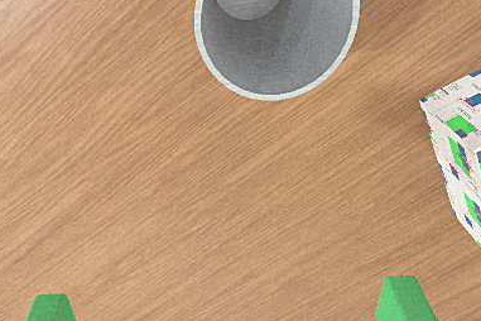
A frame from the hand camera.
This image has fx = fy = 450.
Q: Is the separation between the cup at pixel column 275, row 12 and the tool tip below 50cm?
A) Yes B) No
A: A) Yes
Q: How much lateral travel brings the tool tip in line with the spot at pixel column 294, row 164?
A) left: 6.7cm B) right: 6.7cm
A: B) right: 6.7cm
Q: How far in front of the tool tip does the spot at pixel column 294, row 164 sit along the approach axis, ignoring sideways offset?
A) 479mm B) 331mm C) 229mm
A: C) 229mm
